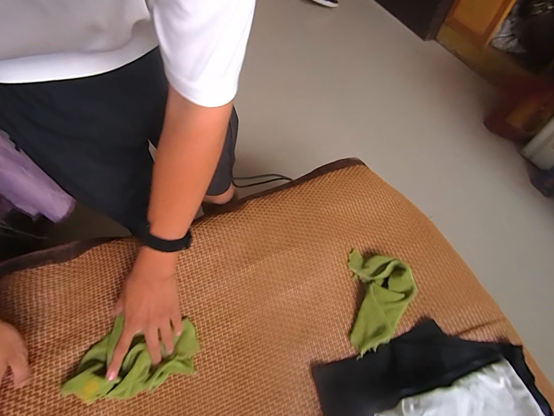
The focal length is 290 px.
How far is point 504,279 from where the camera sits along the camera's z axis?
151.5cm

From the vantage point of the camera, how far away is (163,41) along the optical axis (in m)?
0.256

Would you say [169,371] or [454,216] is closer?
[169,371]

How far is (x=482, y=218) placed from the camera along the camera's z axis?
1.659m

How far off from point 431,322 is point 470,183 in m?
1.516

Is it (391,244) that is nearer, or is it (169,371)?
(169,371)

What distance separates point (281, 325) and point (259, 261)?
122 millimetres

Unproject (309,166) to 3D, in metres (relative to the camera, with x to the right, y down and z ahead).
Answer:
(0.291, -0.371, 2.599)

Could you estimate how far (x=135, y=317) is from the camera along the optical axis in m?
0.432

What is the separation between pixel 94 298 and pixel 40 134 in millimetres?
290

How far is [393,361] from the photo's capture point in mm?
496

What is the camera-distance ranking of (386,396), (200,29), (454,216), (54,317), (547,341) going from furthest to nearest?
1. (454,216)
2. (547,341)
3. (54,317)
4. (386,396)
5. (200,29)

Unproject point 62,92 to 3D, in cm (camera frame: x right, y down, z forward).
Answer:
(-27.9, -15.0, 38.3)

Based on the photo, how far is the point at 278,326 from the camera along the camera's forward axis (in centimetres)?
51.6

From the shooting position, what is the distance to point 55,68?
1.215 feet

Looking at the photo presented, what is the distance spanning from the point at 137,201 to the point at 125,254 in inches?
5.31

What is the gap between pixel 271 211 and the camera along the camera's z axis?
0.625m

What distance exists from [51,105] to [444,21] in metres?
2.393

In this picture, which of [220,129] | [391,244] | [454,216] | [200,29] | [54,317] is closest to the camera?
[200,29]

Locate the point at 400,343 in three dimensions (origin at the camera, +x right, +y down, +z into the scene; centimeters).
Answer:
(21.5, 23.7, 51.3)

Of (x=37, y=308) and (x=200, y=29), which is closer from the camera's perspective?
(x=200, y=29)

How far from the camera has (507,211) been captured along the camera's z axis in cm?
152.6

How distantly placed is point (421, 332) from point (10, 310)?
0.706 metres
